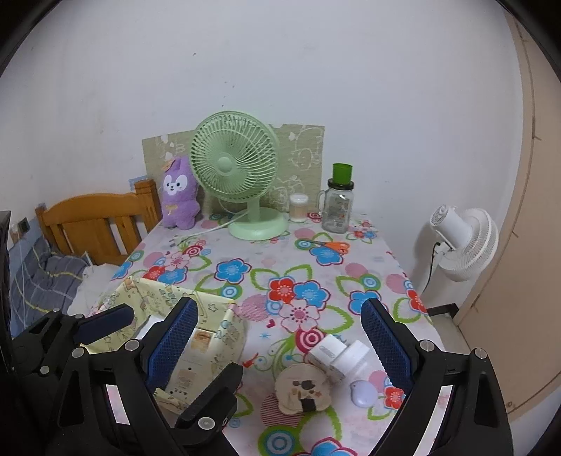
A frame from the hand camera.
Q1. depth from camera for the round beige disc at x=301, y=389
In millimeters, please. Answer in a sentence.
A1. It's roughly 236 millimeters from the lens.

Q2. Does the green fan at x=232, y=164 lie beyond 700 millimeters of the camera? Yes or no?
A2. no

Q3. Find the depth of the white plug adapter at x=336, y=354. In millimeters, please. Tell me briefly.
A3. Looks like 266 millimeters.

